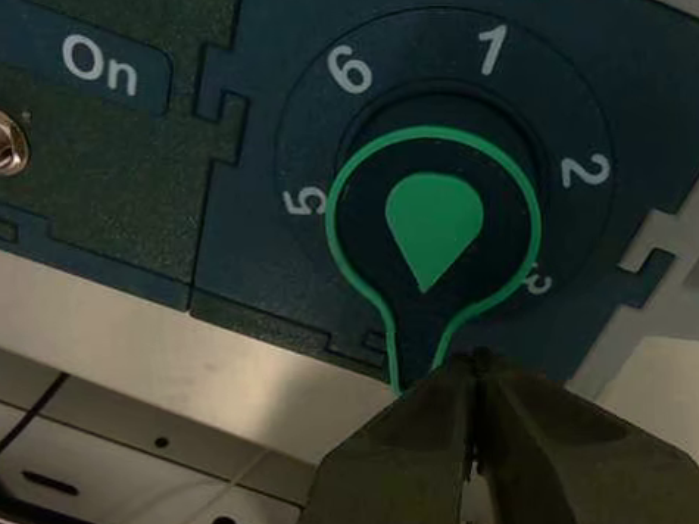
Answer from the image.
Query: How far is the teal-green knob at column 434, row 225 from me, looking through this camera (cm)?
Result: 11.5
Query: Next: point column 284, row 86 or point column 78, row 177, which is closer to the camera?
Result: point column 284, row 86
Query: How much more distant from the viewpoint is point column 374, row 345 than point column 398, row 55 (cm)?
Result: 3.9
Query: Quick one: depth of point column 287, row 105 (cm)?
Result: 13.2
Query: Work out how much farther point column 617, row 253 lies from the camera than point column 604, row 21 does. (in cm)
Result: 2.3
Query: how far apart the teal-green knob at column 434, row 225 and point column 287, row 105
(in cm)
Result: 4.2
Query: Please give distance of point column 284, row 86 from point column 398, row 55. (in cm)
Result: 2.4
